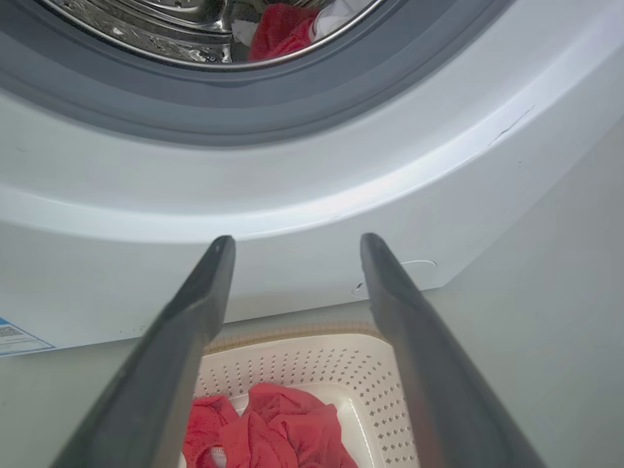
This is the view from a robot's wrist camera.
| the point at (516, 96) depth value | 0.221 metres |
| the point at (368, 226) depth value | 0.289 metres |
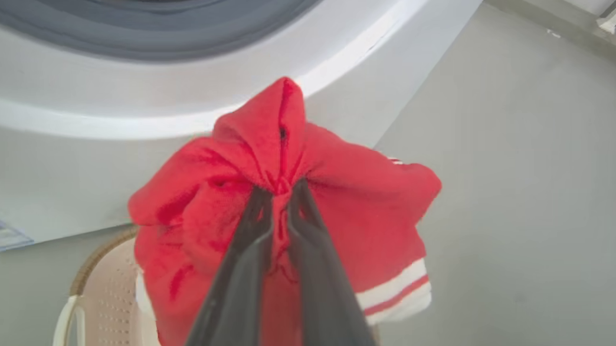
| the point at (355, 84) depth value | 0.331 metres |
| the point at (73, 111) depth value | 0.244 metres |
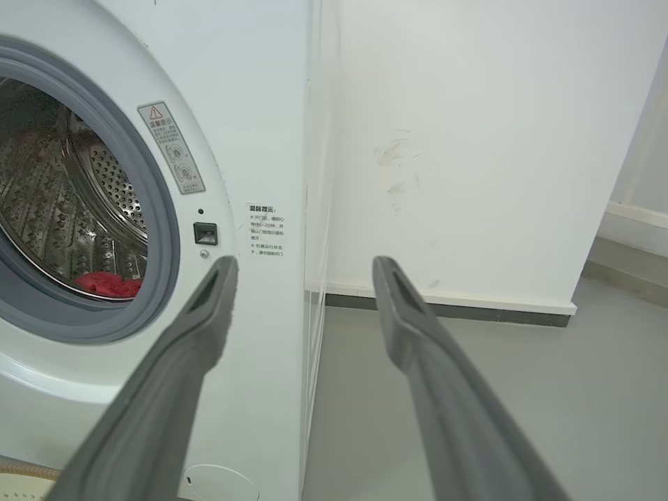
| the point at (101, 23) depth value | 0.241 metres |
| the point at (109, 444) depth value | 0.053 metres |
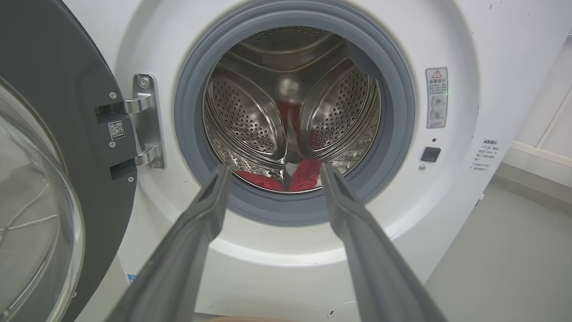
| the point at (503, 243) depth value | 0.879 metres |
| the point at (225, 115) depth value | 0.723 metres |
